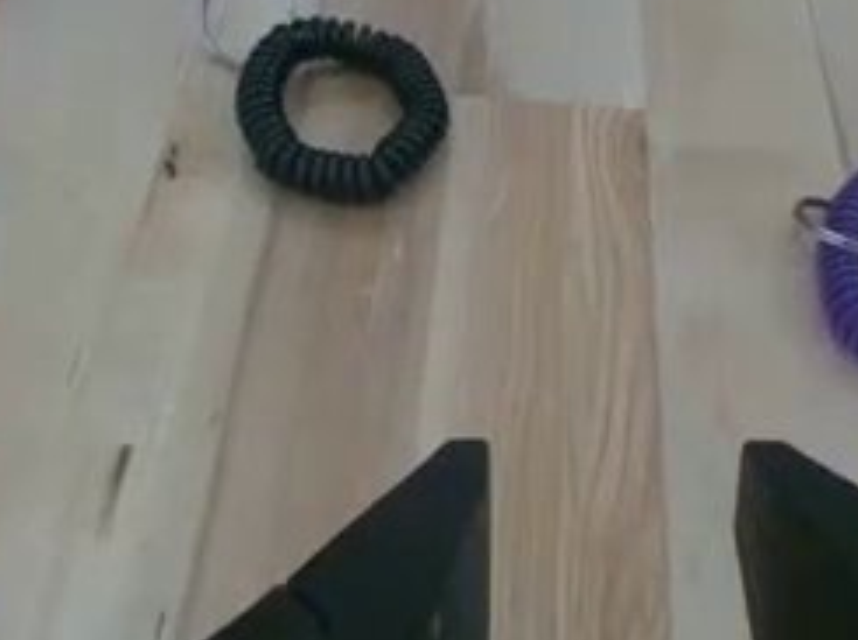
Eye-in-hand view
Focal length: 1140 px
Question: Before I pick it up, is the black coil at (327, 173) wider than 99 millimeters?
Answer: no

